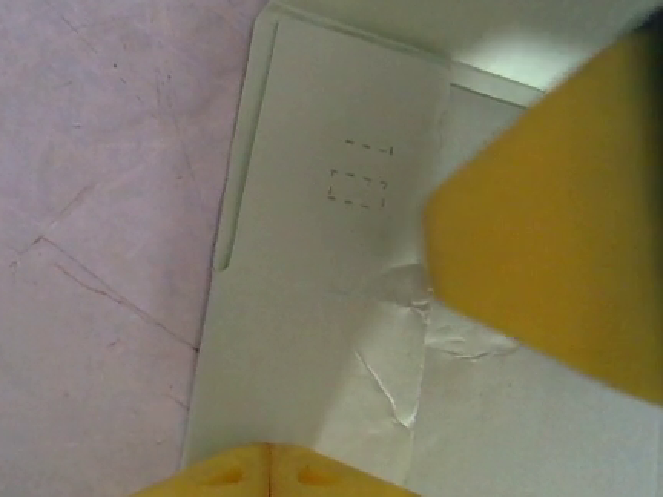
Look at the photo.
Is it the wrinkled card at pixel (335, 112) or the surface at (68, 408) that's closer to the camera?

The surface at (68, 408).

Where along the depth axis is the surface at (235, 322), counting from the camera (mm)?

96 millimetres.

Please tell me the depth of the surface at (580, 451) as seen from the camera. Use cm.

12.4 centimetres.

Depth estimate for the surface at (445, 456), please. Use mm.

113 millimetres.

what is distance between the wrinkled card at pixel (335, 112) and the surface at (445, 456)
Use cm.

6.5 centimetres.

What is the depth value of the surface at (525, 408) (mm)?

119 millimetres.

